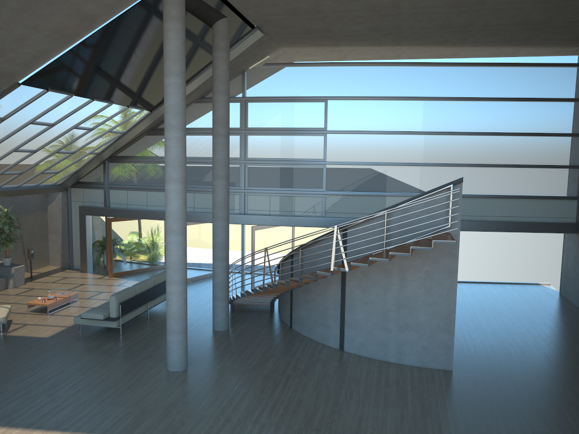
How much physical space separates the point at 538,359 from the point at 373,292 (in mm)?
3638

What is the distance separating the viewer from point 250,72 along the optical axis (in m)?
14.8

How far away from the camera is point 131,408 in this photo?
25.7 ft

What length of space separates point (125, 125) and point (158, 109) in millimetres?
1076

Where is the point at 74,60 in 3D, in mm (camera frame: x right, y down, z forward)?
(-4051, -2944, 9442)

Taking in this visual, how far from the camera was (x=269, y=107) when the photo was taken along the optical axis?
1478 cm

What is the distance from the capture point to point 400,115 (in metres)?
14.3

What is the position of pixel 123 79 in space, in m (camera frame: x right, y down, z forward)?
(-3.73, -3.09, 11.26)

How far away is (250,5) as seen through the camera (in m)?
10.5

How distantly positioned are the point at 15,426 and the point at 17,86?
5916 millimetres

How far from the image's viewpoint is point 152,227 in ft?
57.2

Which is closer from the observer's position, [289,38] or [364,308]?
[364,308]

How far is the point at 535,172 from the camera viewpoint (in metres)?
14.4

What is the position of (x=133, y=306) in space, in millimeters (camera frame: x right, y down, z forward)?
(-3569, 2041, 11490)

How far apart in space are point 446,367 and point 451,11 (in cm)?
735

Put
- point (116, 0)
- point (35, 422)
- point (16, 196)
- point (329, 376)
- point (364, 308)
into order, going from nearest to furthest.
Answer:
1. point (35, 422)
2. point (116, 0)
3. point (329, 376)
4. point (364, 308)
5. point (16, 196)

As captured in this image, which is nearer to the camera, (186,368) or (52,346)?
(186,368)

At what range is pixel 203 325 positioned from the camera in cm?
1181

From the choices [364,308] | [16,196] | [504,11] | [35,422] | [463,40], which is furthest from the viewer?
[16,196]

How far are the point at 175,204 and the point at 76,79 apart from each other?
3684mm

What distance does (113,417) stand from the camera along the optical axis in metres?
7.55

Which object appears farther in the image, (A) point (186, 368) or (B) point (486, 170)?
(B) point (486, 170)

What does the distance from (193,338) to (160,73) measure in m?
6.23
